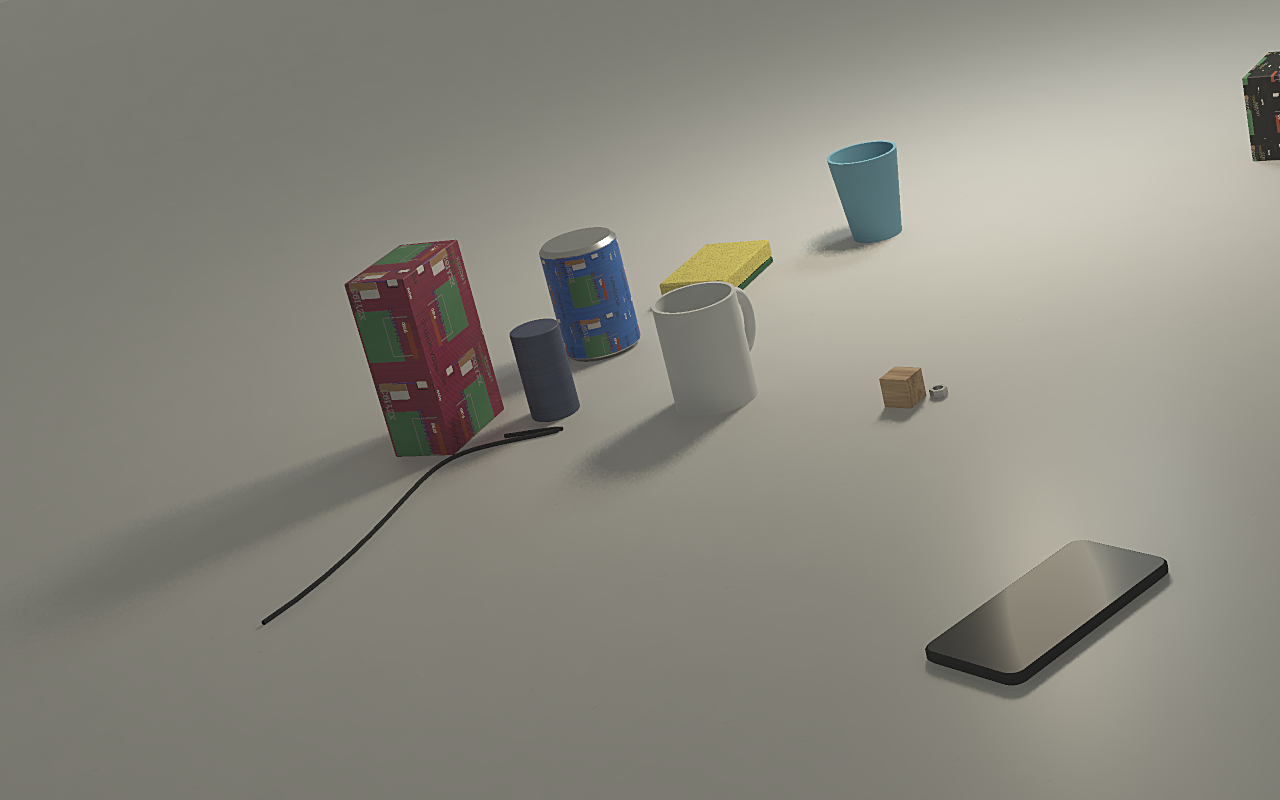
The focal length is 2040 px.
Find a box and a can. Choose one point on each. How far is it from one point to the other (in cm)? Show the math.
Box: at (425, 348), depth ≈ 173.7 cm
Can: at (590, 294), depth ≈ 188.1 cm
Gap across the image ≈ 14.7 cm
Depth gap = 188.1 − 173.7 = 14.4 cm
Total distance = √(gap across the image² + depth gap²) = √(14.7² + 14.4²) = 20.6 cm
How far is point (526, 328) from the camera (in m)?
1.784
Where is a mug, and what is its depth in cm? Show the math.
Pixel: (707, 347)
Edge pixels: (696, 283), (727, 411)
Span in pixels = √((727 − 696)² + (411 − 283)²) = 132 px
Actual span ≈ 11.8 cm
Distance from the camera = focal length × actual span ÷ span in pixels = 2040 × 11.8 ÷ 132 = 182.4 cm
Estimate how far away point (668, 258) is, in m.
2.155
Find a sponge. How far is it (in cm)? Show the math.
Pixel: (722, 265)
Edge pixels: (676, 270), (770, 263)
Span in pixels = √((770 − 676)² + (270 − 263)²) = 94 px
Actual span ≈ 9.5 cm
Distance from the camera = focal length × actual span ÷ span in pixels = 2040 × 9.5 ÷ 94 = 206.2 cm
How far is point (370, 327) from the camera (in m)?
1.748
